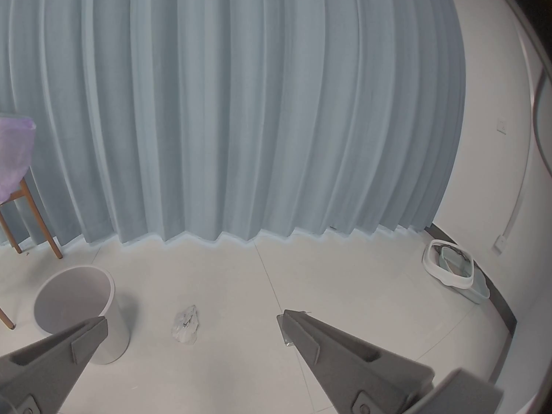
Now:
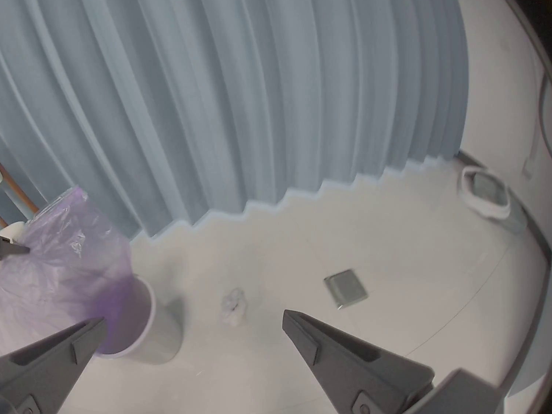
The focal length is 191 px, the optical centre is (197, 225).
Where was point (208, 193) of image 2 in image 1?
[187, 215]
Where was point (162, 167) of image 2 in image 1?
[152, 180]
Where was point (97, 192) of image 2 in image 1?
[84, 185]
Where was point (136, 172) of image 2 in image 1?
[126, 177]
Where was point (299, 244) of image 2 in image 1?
[261, 280]
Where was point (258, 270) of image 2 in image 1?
[217, 296]
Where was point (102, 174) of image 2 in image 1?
[95, 170]
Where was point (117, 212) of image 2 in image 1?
[97, 210]
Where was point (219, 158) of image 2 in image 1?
[205, 185]
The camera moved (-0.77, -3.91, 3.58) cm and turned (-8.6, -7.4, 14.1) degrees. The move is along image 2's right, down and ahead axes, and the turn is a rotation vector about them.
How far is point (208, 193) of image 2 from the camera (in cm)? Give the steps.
Same point in image 1: (187, 215)
Lens distortion: small
Without the rotation = (187, 215) rotated by (8.6, 7.4, -14.1) degrees = (206, 186)
Parallax in y = 186 - 193 = -7 px, too small to triangulate
Depth: about 89.2 cm
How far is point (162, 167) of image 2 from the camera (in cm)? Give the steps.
Same point in image 1: (152, 180)
Lens distortion: small
Without the rotation = (152, 180) rotated by (8.6, 7.4, -14.1) degrees = (163, 160)
Parallax in y = 160 - 167 = -7 px, too small to triangulate
Depth: about 75.4 cm
